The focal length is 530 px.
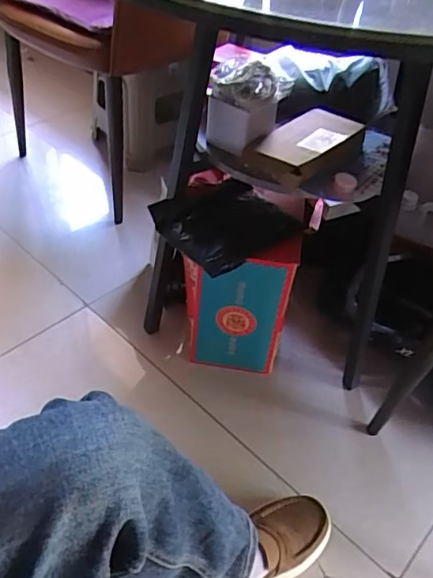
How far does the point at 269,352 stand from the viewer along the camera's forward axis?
98.5cm

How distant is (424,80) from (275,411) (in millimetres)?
598

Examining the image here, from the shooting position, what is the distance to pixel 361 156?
84.1 cm

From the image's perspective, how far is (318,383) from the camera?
1030mm

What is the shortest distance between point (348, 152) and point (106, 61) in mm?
575

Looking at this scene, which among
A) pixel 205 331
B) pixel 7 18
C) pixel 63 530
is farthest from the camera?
pixel 7 18

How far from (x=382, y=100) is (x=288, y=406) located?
0.556 meters

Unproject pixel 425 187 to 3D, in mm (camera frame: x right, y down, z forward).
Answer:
(427, -207, 1080)

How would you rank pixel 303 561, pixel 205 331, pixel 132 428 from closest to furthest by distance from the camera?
pixel 132 428
pixel 303 561
pixel 205 331

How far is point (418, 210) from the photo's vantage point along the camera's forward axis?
1.089 m

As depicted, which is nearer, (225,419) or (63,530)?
(63,530)

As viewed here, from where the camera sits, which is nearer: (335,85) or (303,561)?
(303,561)

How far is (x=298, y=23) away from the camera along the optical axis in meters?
0.446

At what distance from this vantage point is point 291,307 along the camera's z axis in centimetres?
115.1

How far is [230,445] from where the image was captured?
3.065 feet

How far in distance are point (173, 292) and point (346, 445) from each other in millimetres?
460

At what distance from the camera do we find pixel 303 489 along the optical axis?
878mm

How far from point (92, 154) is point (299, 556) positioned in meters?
1.345

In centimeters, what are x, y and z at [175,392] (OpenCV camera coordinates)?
(-7.7, 19.7, 99.7)

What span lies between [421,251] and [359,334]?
213 mm

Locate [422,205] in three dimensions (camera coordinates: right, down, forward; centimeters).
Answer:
(42.5, -17.3, 109.0)

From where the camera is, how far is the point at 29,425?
0.392 m

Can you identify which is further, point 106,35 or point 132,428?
point 106,35
